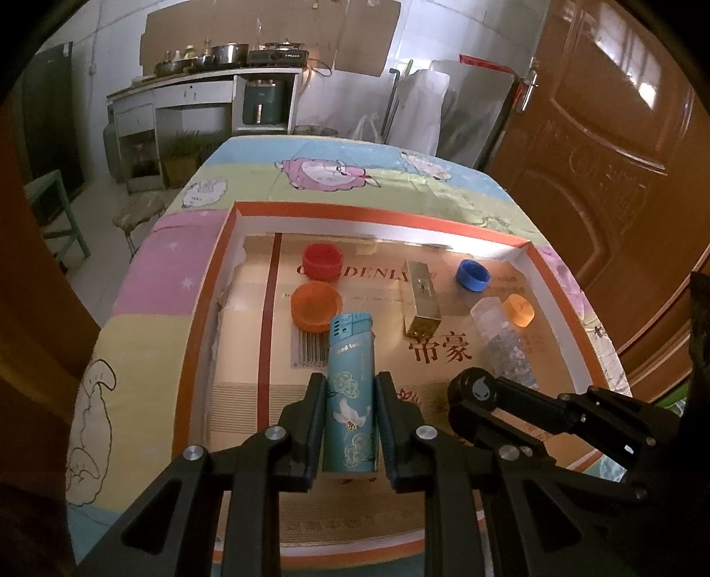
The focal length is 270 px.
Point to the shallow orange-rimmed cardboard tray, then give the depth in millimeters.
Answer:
[223, 248], 170 millimeters

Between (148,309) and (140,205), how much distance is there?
105.3 centimetres

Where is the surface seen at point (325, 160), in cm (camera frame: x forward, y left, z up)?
(34.6, 3.7, 21.3)

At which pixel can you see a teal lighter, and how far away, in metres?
[350,391], 0.116 metres

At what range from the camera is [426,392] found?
15.4 centimetres

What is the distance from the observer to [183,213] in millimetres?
221

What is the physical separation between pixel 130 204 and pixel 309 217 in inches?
44.24

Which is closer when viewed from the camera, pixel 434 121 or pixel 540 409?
pixel 540 409

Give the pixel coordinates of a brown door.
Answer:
[612, 132]

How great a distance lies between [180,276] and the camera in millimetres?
174

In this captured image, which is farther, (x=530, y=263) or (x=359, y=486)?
(x=530, y=263)

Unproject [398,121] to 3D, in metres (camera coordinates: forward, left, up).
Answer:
(1.126, -0.235, 0.951)

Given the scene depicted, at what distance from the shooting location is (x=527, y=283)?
24.5 cm

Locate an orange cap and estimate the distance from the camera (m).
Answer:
[316,306], 0.158 m

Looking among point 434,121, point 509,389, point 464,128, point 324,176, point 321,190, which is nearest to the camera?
point 509,389

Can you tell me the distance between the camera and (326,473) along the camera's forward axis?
0.098 meters

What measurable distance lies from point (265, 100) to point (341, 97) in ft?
1.906

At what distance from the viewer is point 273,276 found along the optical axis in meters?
0.187

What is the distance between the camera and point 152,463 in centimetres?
9.7

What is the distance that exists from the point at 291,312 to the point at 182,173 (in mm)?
1744

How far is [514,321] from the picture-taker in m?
0.202

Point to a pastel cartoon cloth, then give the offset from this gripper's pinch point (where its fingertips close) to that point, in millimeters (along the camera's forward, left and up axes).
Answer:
(323, 171), offset (191, 37, 216)
